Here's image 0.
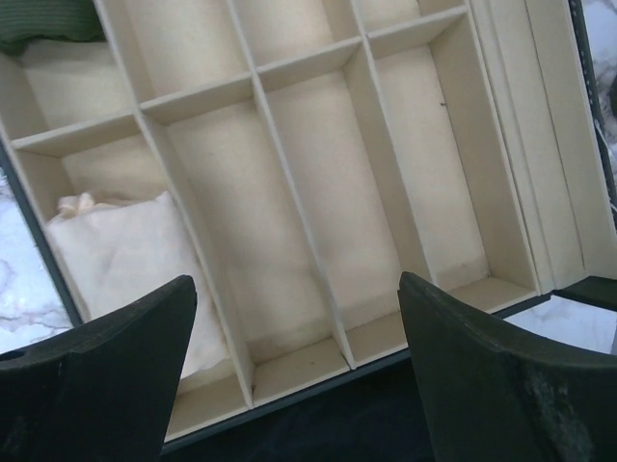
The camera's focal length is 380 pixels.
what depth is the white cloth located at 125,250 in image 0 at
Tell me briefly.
Around 180 mm.
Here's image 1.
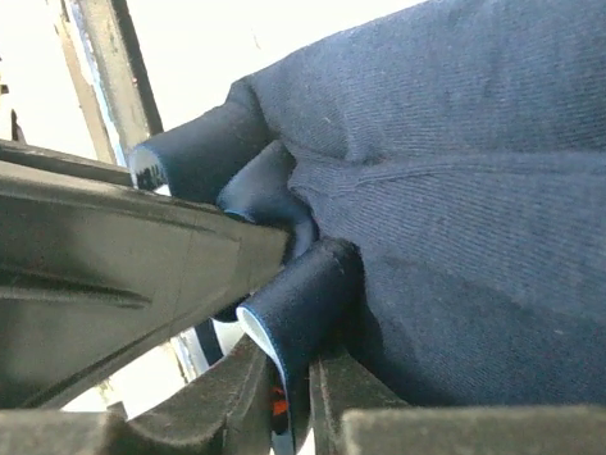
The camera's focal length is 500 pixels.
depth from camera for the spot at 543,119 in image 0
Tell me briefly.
202 mm from the camera.
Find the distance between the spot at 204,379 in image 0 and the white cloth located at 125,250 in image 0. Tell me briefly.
Roughly 106 mm in a straight line.
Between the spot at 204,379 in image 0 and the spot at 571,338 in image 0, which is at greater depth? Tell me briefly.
Farther: the spot at 571,338 in image 0
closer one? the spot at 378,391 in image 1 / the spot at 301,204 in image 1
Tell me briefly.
Closer: the spot at 378,391 in image 1
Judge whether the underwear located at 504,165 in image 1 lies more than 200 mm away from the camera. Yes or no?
No.
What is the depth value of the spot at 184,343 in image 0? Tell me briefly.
It's about 135 mm away.
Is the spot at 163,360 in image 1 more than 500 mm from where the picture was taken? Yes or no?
No.
